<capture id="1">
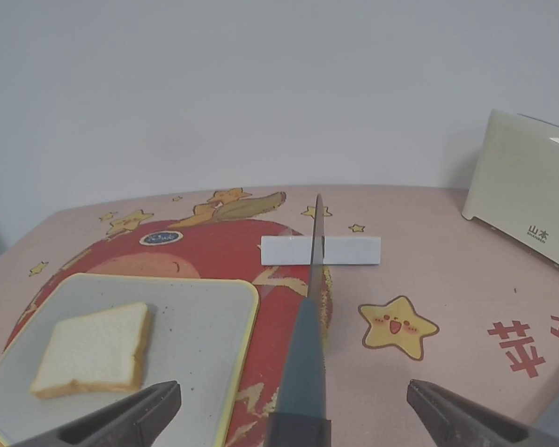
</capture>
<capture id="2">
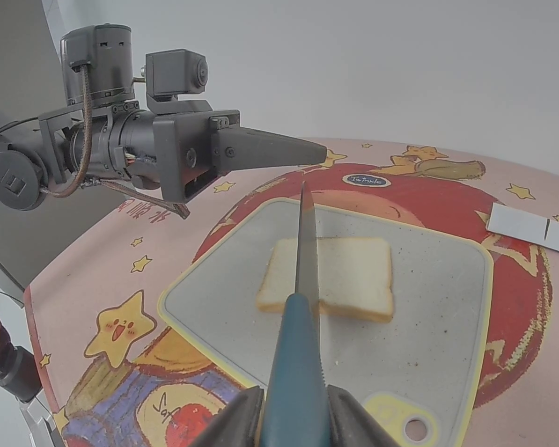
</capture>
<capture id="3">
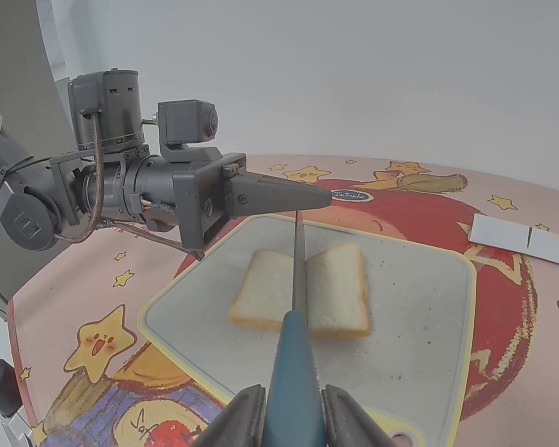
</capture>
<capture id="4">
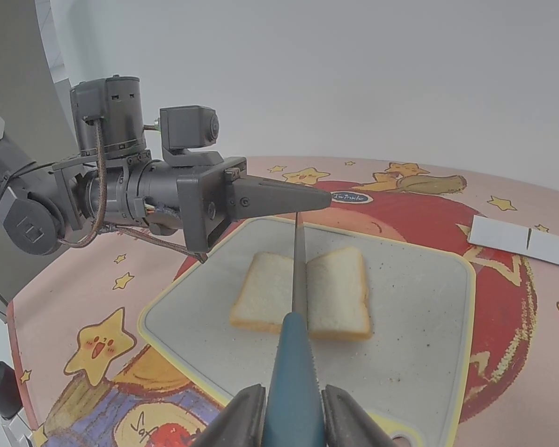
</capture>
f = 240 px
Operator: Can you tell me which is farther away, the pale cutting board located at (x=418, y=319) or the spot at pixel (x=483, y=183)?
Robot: spot at pixel (x=483, y=183)
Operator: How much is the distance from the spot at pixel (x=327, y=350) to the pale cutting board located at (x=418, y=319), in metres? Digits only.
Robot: 0.071
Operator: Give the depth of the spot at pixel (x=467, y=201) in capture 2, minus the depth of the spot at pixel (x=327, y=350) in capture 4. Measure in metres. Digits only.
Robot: 0.100
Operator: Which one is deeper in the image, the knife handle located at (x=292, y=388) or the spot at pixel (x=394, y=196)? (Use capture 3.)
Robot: spot at pixel (x=394, y=196)
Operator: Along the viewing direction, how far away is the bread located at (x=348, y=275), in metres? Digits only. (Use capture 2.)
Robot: 0.176
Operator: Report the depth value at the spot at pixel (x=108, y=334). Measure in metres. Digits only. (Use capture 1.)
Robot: 0.158
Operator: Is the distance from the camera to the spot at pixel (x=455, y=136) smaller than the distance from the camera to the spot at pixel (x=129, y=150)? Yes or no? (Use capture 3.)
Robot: No
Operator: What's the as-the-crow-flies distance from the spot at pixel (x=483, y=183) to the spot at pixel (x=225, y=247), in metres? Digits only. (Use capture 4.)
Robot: 0.397
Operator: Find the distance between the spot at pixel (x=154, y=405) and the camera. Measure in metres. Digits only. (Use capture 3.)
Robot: 0.128
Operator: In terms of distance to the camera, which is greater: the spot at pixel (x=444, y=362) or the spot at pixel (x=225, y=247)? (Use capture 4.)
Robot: spot at pixel (x=225, y=247)
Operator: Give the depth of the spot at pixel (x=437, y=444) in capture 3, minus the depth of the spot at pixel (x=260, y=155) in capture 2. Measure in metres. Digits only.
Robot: -0.086
